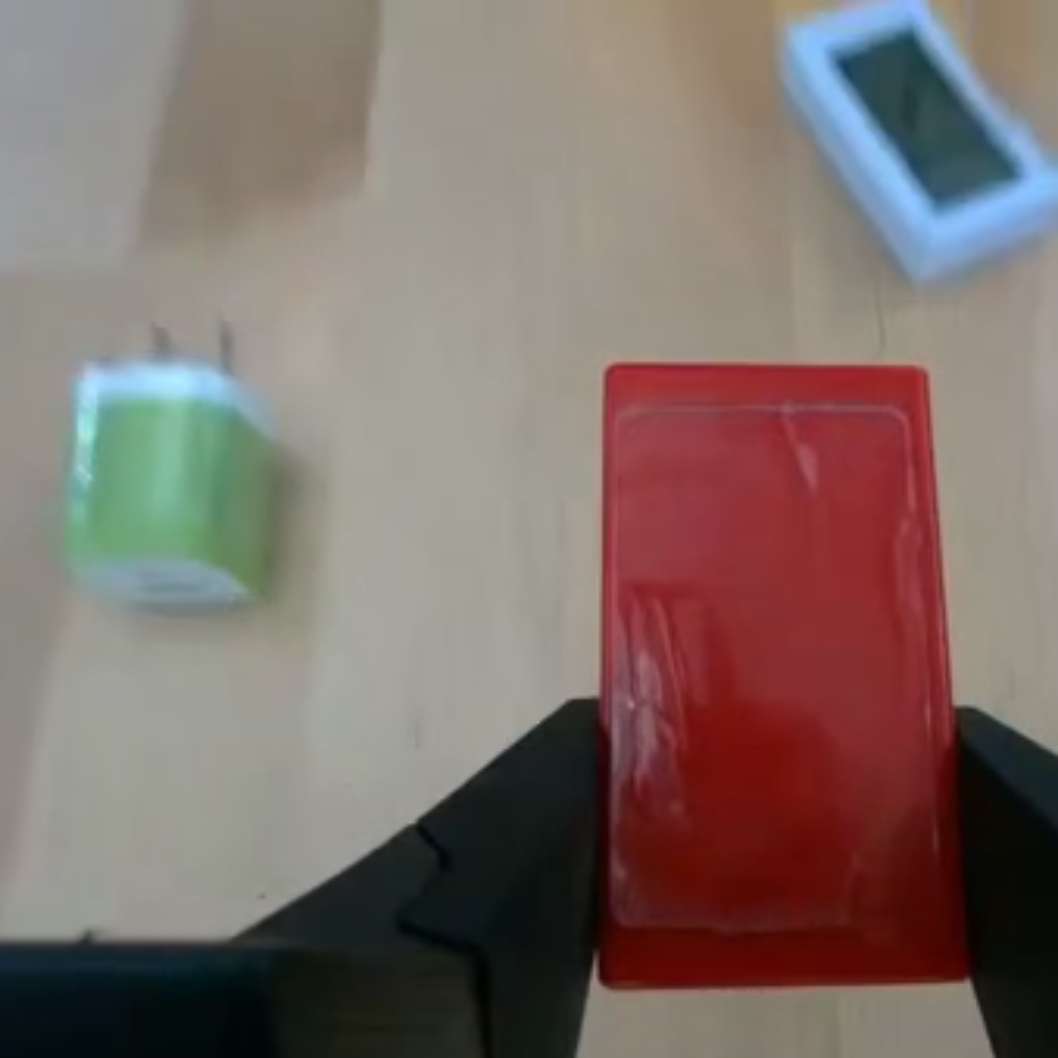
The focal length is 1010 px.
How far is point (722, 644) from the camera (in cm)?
9.6
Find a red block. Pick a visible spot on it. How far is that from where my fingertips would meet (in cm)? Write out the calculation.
Where the fingertips would meet: pixel (767, 748), depth ≈ 11.0 cm
Red block: pixel (778, 862), depth ≈ 9.1 cm
Ahead = object depth - fingertip depth = 9.1 - 11.0 = -1.9 cm
Right of the fingertips ≈ -0.1 cm
Down from the fingertips ≈ 0.7 cm
Distance = √(ahead² + right² + down²) = √((-1.9)² + (-0.1)² + 0.7²) = 2.0 cm
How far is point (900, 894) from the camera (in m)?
0.091
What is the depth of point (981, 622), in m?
0.188
